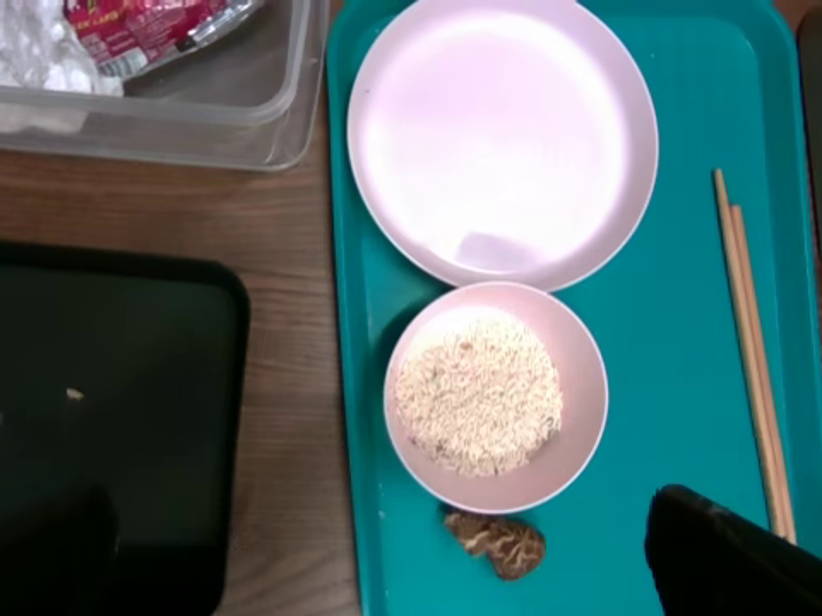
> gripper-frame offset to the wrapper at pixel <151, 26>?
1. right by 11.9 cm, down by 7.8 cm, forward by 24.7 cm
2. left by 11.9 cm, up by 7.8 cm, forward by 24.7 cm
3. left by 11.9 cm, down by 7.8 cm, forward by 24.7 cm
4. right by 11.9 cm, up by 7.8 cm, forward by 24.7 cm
2
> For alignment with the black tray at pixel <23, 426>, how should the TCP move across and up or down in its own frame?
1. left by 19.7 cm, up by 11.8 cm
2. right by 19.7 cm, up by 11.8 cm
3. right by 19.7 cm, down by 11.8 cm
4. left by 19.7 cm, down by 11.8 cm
4
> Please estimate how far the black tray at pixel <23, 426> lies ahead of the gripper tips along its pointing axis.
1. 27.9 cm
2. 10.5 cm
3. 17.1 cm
3
